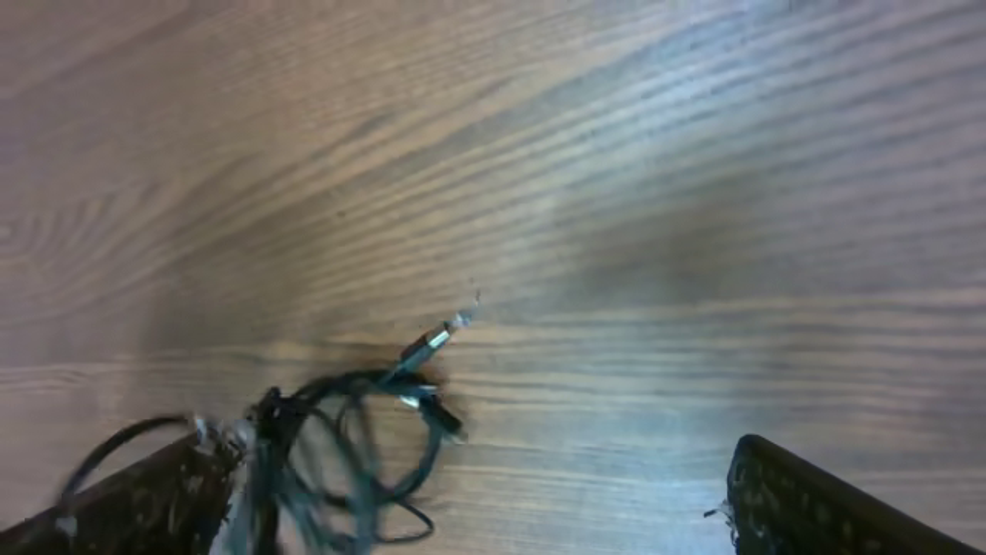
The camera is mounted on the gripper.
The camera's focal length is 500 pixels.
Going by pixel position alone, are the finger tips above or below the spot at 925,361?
Below.
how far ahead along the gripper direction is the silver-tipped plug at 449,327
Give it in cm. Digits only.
17.0
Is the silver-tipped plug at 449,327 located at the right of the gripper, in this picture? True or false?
False.
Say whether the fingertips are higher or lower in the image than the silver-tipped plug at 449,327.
Lower.
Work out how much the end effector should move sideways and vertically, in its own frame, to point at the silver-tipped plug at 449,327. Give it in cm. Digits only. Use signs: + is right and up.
(-2.3, -7.1)
